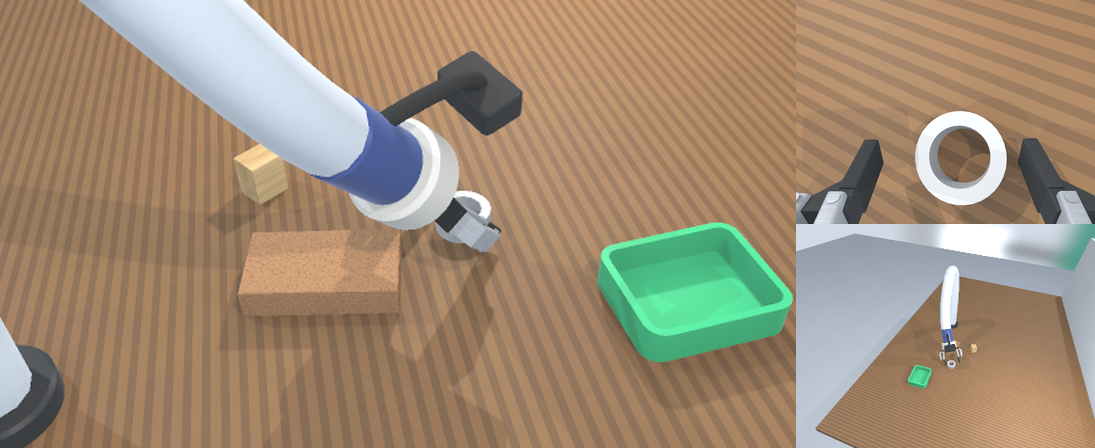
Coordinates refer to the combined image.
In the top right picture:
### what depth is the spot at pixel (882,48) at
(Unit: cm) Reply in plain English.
The z-distance from the camera to the spot at pixel (882,48) is 15.0 centimetres.

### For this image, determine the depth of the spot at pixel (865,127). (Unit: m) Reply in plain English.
Seen from the camera, the spot at pixel (865,127) lies at a depth of 0.142 metres.

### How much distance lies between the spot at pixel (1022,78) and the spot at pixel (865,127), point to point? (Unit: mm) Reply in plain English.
The Euclidean distance from the spot at pixel (1022,78) to the spot at pixel (865,127) measures 107 millimetres.

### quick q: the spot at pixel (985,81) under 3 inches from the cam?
No

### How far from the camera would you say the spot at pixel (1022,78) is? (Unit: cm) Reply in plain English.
The spot at pixel (1022,78) has a depth from the camera of 12.7 centimetres.

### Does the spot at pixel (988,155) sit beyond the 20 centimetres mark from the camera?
No

